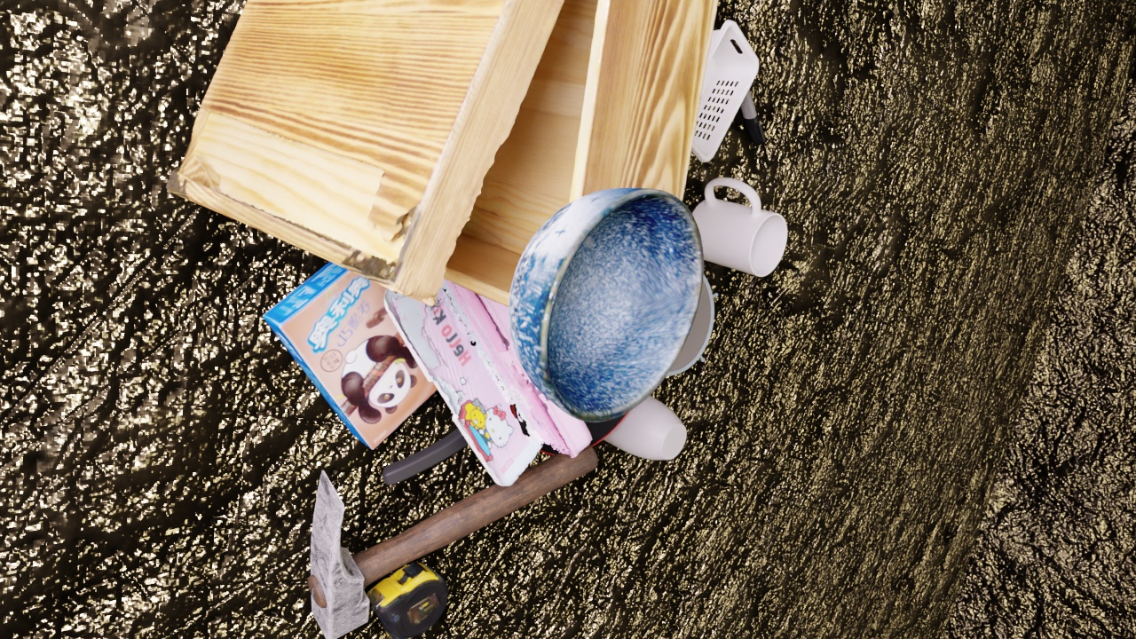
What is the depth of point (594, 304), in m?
0.37
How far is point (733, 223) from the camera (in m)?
0.90
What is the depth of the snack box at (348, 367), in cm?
66.8
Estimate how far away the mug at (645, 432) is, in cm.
95.1
